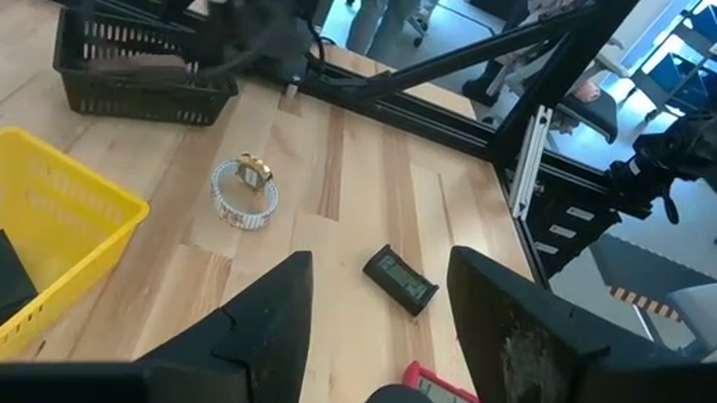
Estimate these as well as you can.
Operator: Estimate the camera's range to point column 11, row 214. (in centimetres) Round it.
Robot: 31
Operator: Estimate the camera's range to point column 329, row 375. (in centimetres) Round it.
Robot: 33
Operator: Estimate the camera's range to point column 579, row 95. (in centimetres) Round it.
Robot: 217
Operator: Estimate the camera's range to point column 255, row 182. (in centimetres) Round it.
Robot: 41
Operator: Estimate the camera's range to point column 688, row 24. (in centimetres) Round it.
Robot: 350
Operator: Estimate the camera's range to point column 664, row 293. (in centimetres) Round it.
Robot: 224
